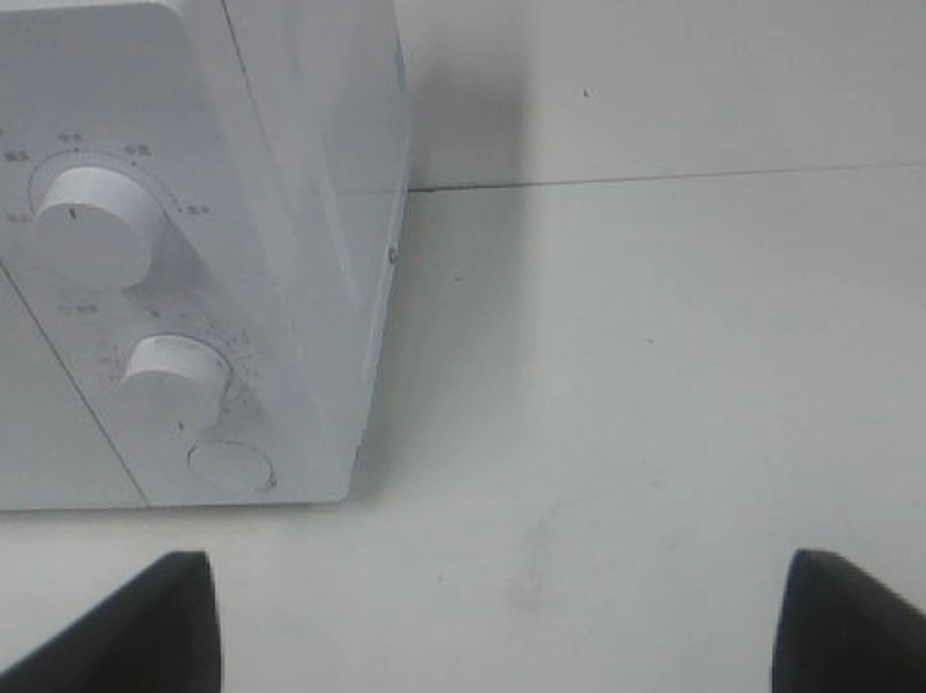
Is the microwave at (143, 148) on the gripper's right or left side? Left
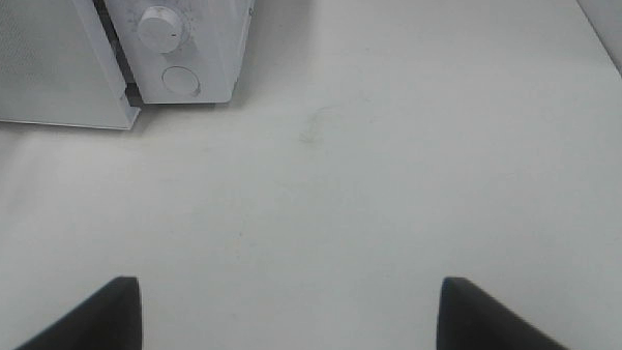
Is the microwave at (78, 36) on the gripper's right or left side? Left
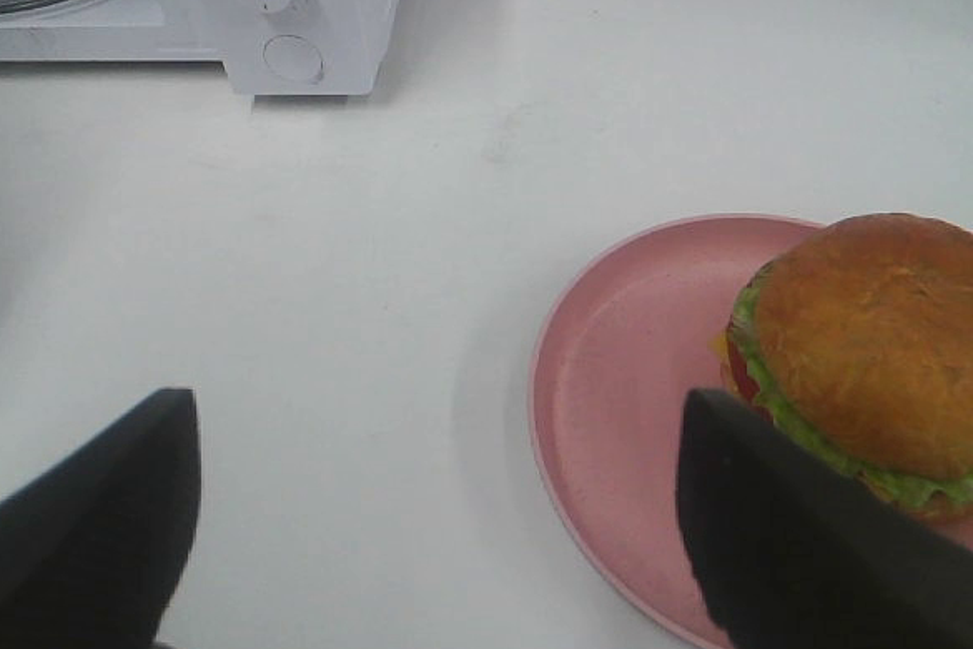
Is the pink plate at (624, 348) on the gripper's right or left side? Right
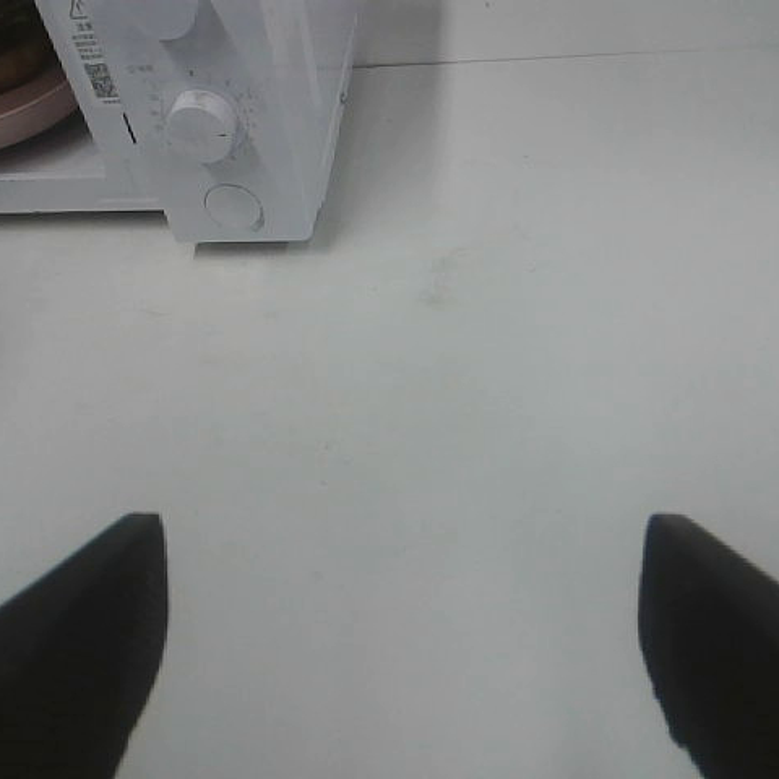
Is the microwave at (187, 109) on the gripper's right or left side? Left
